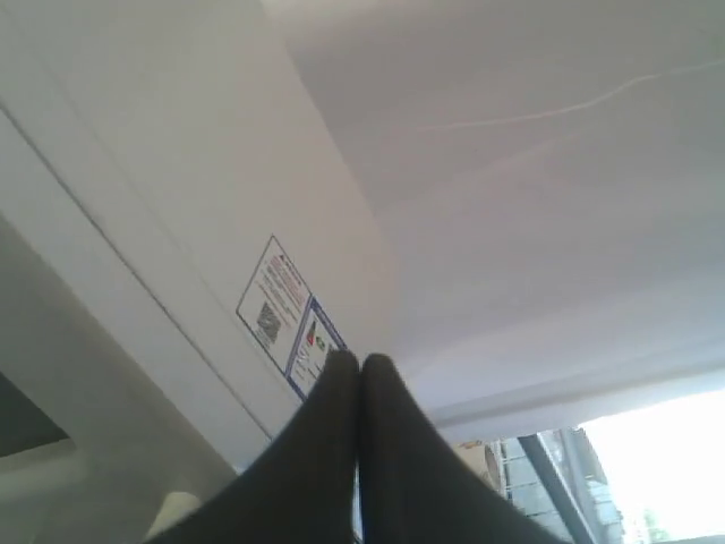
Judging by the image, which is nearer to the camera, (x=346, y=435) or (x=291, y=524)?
(x=291, y=524)

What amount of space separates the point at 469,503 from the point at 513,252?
0.624 metres

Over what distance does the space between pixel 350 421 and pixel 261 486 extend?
0.98 inches

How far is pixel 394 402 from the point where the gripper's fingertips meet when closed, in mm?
28

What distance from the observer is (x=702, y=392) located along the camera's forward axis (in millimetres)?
712

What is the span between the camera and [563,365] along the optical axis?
749 mm

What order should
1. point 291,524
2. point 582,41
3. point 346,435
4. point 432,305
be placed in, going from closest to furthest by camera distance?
point 291,524, point 346,435, point 582,41, point 432,305

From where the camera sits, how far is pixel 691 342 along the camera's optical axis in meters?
0.685

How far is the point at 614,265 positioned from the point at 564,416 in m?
0.254

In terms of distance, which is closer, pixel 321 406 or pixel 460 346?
pixel 321 406

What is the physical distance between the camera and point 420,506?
0.216 ft

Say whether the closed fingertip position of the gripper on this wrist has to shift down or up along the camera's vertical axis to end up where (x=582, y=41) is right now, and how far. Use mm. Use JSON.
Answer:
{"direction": "up", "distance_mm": 221}

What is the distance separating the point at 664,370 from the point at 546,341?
0.147 m

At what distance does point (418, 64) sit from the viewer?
1.783ft

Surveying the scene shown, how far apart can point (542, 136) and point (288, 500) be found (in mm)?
563

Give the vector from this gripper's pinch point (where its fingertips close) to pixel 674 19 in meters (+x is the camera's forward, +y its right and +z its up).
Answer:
(0.376, 0.277, 0.233)

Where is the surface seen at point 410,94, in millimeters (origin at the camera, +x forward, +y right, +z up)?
(564, 50, 155)

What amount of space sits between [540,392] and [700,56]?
465mm

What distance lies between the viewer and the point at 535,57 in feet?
1.729

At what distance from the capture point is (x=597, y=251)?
646mm

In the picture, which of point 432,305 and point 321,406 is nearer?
point 321,406

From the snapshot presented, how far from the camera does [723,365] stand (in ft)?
2.256

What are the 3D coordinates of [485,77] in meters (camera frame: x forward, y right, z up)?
(0.544, 0.120, 0.165)

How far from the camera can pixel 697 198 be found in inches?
23.24

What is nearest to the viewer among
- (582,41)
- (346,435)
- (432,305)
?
(346,435)

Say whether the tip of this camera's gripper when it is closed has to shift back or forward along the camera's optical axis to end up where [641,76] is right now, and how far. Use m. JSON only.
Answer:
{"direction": "forward", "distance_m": 0.409}

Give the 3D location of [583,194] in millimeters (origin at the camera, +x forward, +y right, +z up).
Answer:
(608, 241, 58)
